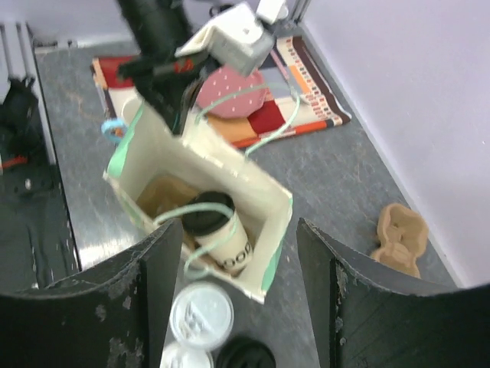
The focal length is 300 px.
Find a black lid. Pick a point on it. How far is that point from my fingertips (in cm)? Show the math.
Where the fingertips would meet: at (239, 226), depth ≈ 14.9 cm
Black lid: at (243, 352), depth ≈ 44.8 cm
Ahead = object depth - fingertip depth = 44.8 - 14.9 = 29.9 cm
Right of the fingertips ≈ 0.2 cm
Down from the fingertips ≈ 23.1 cm
Distance = √(ahead² + right² + down²) = √(29.9² + 0.2² + 23.1²) = 37.8 cm
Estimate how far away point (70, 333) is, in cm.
5.4
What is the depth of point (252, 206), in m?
0.448
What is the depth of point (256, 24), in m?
0.245
